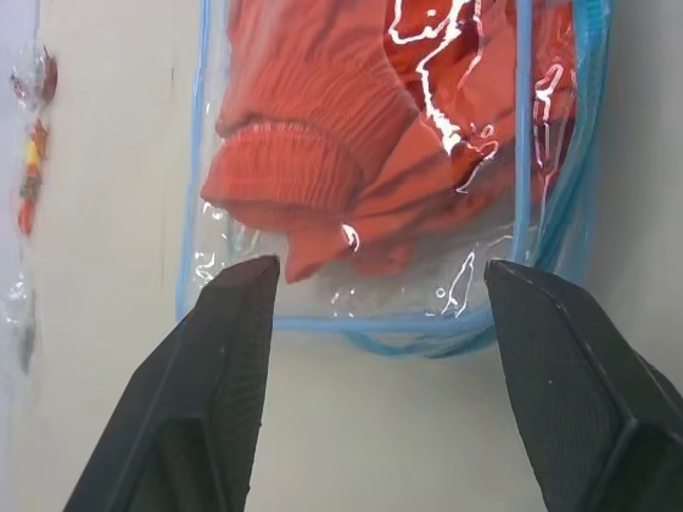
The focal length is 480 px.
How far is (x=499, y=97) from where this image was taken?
0.115 m

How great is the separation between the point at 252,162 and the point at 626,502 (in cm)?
13.3

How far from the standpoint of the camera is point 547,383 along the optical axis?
0.237ft

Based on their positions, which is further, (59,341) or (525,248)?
(59,341)

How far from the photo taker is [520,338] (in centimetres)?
8.4

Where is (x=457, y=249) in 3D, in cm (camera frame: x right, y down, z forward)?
(3.4, -0.2, 14.0)

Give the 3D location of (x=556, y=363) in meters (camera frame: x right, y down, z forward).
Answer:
(0.032, 0.016, 0.070)

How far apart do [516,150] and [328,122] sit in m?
0.058

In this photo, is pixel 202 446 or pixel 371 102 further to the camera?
pixel 371 102

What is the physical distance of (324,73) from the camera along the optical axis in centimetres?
13.9

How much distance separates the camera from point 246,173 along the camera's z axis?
0.159m

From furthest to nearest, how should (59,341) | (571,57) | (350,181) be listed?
1. (59,341)
2. (350,181)
3. (571,57)

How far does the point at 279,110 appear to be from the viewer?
0.481 ft

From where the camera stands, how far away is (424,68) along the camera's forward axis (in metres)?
0.134

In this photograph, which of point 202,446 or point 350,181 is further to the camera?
point 350,181

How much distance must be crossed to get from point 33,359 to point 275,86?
1.682ft

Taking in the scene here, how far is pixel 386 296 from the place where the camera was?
0.157m

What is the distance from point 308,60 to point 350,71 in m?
0.013

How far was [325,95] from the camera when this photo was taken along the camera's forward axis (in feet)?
0.464

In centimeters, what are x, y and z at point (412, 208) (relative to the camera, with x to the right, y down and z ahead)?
(2.1, -1.4, 13.8)

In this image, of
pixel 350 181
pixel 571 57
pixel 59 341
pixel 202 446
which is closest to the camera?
pixel 202 446
